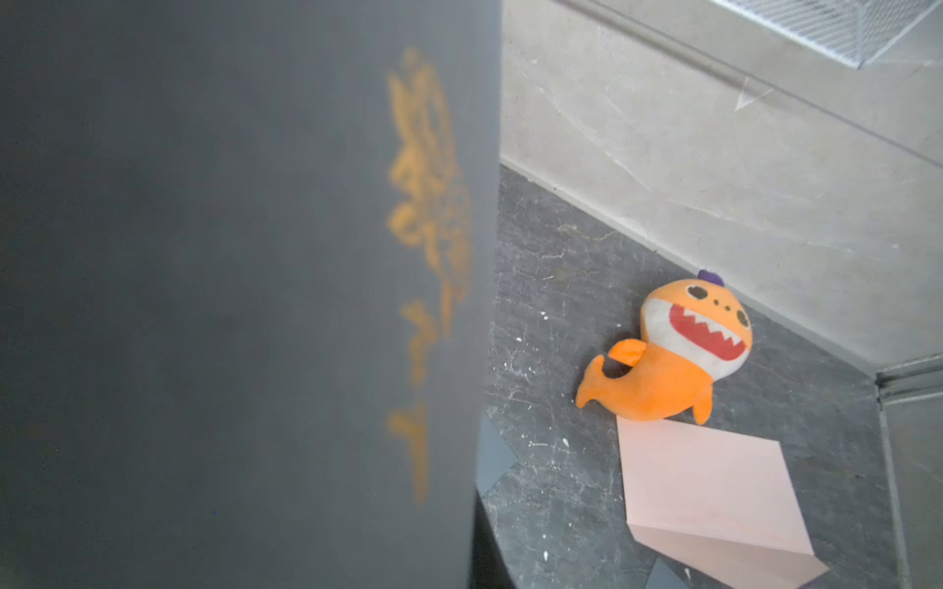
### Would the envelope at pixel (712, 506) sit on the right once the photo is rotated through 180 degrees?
No

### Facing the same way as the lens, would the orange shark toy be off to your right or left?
Right

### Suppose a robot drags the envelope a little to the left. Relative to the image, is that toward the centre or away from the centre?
Toward the centre

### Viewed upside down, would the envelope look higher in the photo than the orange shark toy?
Yes

